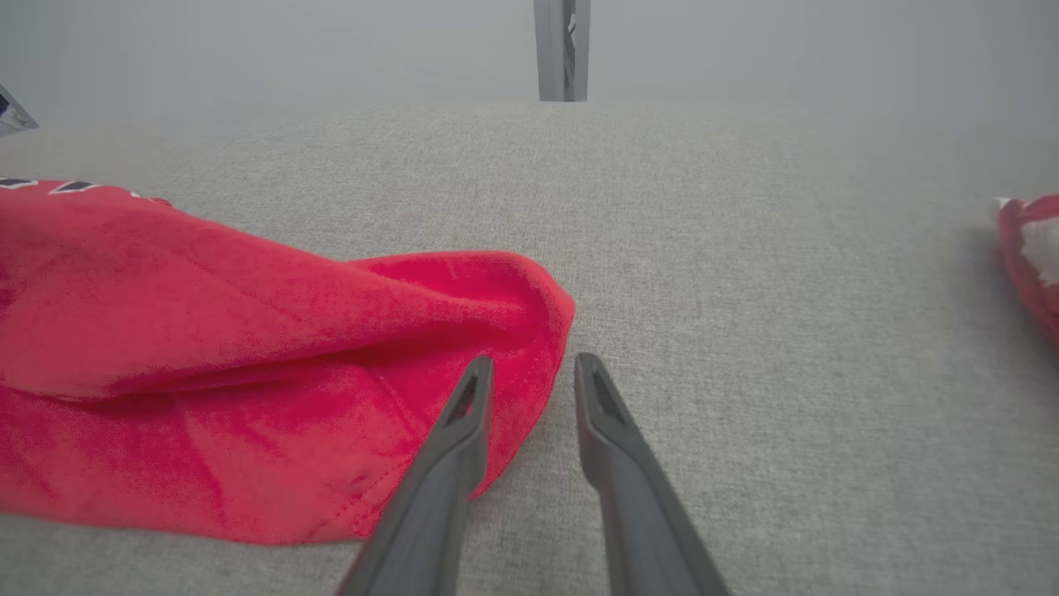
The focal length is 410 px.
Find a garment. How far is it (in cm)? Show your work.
Position in the image: (233, 367)
Edges: (254, 541), (286, 247)
Size in the image = sqrt((286 - 254)^2 + (541 - 247)^2) = 296 px
Real size: about 8.3 cm
Depth = focal length * real size / size in the image = 410 * 8.3 / 296 = 11.5 cm
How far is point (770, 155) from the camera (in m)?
0.228
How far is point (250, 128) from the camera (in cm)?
30.2
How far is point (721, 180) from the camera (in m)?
0.211
